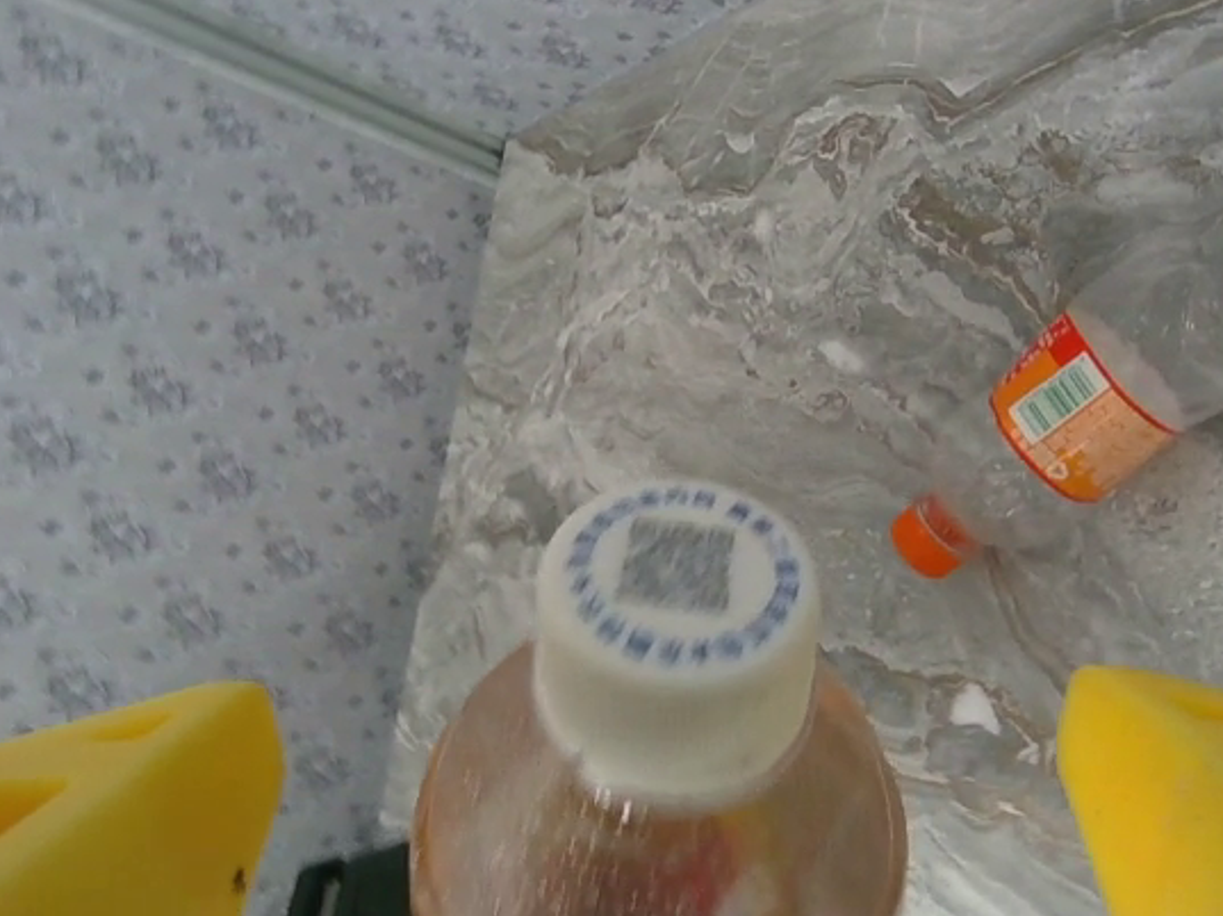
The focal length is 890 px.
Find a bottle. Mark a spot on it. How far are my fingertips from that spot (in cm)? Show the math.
Where the fingertips would meet: at (669, 716), depth ≈ 9.3 cm
Bottle: at (1148, 354), depth ≈ 28.0 cm
Ahead = object depth − fingertip depth = 28.0 − 9.3 = 18.7 cm
Right of the fingertips ≈ 15.4 cm
Down from the fingertips ≈ -4.3 cm
Distance = √(ahead² + right² + down²) = √(18.7² + 15.4² + (-4.3)²) = 24.6 cm
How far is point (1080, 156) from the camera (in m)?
0.379
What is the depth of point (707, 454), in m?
0.518
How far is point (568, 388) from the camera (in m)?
0.654
